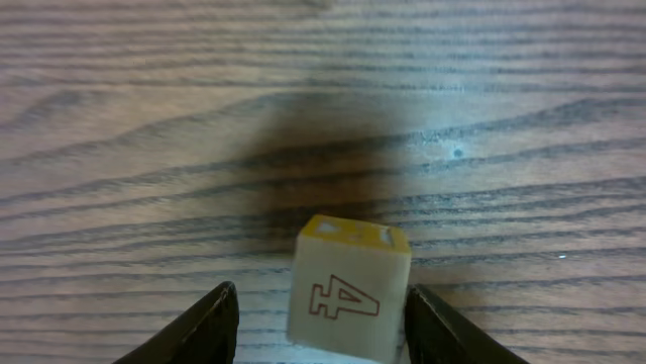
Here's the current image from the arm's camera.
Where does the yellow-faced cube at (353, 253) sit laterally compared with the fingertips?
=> 0.009 meters right or so.
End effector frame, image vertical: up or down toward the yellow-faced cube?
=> The answer is up.
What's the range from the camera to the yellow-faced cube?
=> Maybe 0.086 meters.
